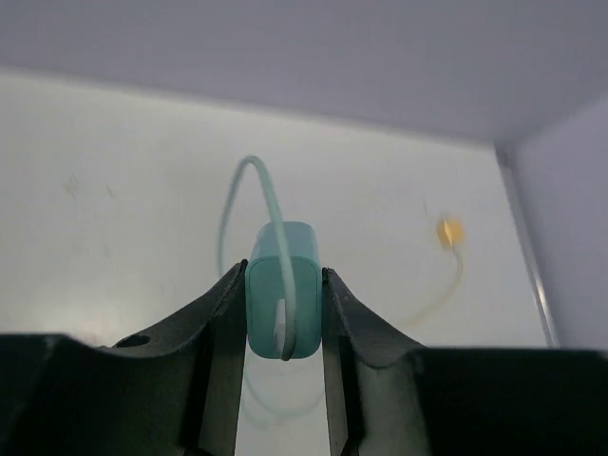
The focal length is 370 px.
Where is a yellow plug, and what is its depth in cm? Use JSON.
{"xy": [450, 232], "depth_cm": 74.2}
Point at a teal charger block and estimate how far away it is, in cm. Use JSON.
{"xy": [264, 290], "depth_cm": 11.3}
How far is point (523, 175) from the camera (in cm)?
89.5
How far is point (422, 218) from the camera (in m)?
0.740
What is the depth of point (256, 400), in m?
0.055
